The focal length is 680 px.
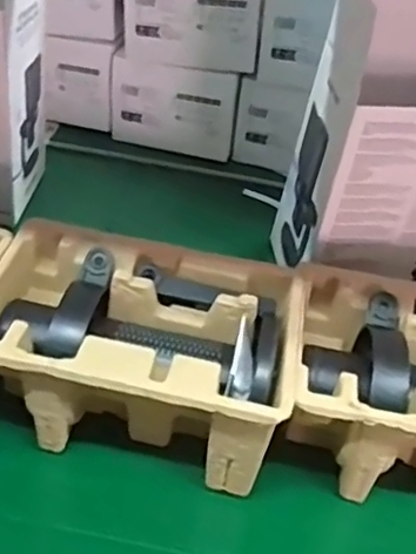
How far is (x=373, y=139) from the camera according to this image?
53.8 cm

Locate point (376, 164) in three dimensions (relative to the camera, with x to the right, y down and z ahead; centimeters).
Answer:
(13.9, -9.3, 55.8)

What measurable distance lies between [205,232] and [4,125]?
0.413m

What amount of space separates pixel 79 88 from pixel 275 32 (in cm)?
25.0

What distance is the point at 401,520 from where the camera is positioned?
558 millimetres

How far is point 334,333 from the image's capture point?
1.847 ft

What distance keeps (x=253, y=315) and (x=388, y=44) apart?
0.298 meters

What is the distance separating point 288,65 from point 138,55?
0.171 meters

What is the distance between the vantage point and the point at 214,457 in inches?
19.15

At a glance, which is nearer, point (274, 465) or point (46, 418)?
point (46, 418)

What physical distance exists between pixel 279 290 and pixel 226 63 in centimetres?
33.2

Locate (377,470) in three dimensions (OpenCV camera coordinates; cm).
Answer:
(11.8, 13.3, 49.6)

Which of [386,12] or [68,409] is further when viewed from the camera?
[386,12]

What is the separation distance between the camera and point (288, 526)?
561 millimetres

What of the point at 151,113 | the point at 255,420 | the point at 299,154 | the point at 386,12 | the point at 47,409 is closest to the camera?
the point at 255,420

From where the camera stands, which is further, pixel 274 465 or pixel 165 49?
pixel 165 49

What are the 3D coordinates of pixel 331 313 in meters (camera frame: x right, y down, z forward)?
(0.099, 0.029, 0.557)

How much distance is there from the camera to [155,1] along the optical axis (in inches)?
27.79

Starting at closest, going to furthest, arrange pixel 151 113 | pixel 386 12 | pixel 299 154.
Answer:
pixel 386 12 < pixel 299 154 < pixel 151 113

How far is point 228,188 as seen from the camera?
89.6 centimetres

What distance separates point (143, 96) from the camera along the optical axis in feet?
2.620

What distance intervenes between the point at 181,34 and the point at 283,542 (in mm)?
512

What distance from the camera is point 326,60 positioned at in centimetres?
58.6
